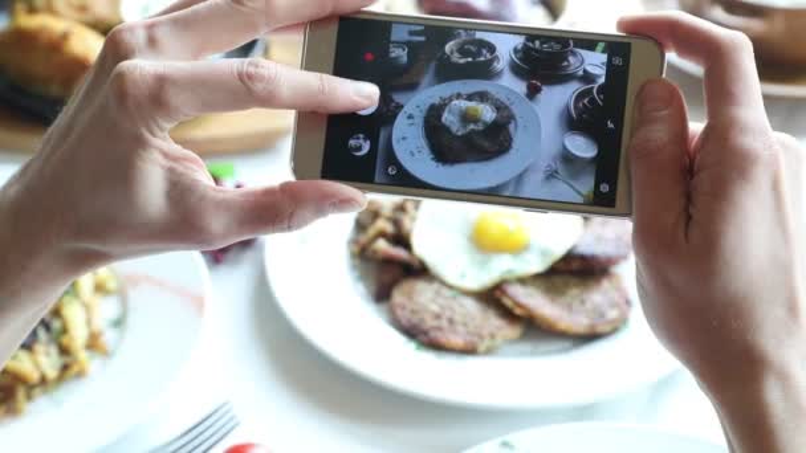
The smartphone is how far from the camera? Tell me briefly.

27 inches, roughly.

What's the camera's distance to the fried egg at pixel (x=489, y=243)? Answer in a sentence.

The depth is 33 inches.

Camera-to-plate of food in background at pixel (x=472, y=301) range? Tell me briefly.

Somewhere near 32 inches.

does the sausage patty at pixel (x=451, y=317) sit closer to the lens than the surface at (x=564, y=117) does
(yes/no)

no

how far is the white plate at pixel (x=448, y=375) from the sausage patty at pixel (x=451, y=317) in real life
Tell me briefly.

Roughly 2 inches.

